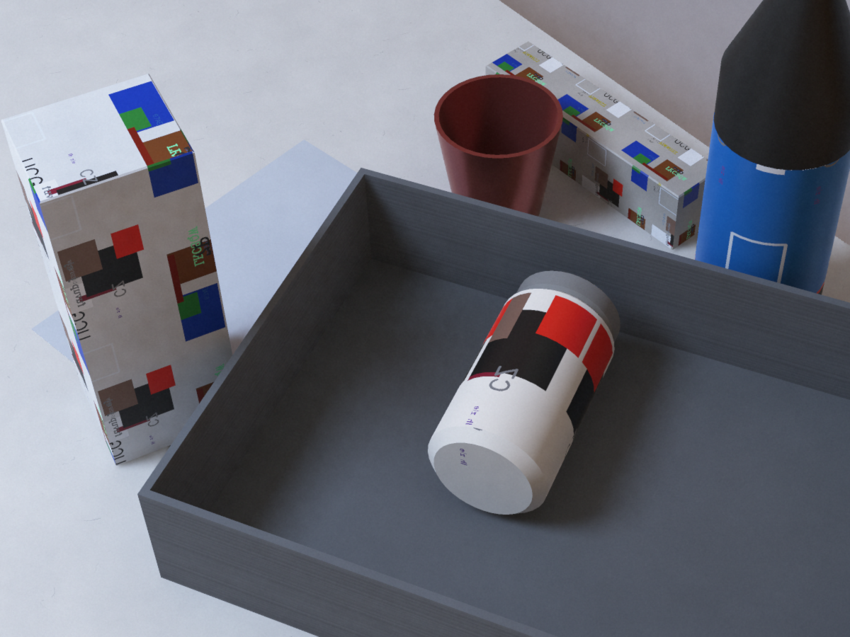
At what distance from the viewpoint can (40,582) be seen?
84.3 centimetres

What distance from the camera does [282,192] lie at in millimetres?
1043

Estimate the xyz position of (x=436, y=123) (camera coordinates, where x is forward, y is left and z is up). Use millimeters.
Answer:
(967, -7, 119)

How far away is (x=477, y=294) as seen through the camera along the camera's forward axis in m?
0.970

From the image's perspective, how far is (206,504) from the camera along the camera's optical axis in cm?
86.0

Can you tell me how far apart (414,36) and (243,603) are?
49.0cm

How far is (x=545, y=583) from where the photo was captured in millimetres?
828

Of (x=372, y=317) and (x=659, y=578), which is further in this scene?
(x=372, y=317)

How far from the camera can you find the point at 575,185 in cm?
103.8

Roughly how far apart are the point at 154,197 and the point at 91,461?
19.7 centimetres

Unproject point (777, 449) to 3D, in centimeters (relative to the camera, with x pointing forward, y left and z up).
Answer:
(88.2, -19.7, -7.3)

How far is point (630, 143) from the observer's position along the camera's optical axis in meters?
0.995

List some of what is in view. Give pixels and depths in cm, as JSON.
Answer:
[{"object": "box", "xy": [125, 257], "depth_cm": 78.9}]

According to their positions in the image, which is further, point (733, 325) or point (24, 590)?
point (733, 325)

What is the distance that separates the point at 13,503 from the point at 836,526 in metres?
0.450

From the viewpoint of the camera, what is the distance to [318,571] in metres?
0.766

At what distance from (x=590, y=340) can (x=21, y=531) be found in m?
0.329

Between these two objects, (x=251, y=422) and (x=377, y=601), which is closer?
(x=377, y=601)
